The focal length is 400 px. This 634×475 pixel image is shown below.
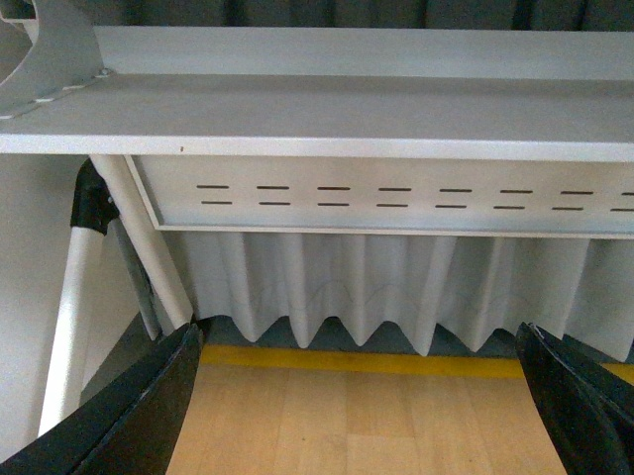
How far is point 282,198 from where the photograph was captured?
62.9 centimetres

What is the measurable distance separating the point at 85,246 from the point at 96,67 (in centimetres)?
22.2

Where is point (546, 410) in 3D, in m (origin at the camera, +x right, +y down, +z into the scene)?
(0.051, 0.037, 0.087)

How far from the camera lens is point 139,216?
1.840 feet

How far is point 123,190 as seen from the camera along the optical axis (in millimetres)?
541

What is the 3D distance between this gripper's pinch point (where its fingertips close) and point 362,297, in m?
0.631

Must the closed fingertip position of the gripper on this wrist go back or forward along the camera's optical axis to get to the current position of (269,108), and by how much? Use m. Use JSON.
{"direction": "forward", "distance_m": 0.343}

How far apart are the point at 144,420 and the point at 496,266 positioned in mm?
708

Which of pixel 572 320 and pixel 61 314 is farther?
pixel 572 320

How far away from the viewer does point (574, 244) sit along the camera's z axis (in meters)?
0.660

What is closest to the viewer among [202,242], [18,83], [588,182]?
[18,83]

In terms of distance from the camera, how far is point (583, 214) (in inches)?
24.61

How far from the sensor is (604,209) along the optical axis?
2.010 ft

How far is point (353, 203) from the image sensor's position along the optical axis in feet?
2.075

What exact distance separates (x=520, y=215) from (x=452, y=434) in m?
0.384

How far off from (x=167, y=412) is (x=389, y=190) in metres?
0.556

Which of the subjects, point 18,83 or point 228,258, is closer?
point 18,83

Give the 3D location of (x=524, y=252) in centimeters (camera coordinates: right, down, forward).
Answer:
(37.1, 1.7, 70.2)

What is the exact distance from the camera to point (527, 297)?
0.716m

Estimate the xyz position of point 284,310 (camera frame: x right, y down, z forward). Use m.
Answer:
(-0.065, 0.136, 0.803)

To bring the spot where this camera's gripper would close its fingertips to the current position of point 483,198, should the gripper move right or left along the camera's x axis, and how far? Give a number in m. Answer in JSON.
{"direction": "right", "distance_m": 0.246}

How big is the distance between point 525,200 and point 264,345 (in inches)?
20.80

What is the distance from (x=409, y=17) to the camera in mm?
497

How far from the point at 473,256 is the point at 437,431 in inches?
12.25

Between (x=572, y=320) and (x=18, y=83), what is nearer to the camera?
(x=18, y=83)

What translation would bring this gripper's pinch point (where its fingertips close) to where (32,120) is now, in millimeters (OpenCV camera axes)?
(-305, -150, 306)

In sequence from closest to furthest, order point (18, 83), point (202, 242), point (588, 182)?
point (18, 83), point (588, 182), point (202, 242)
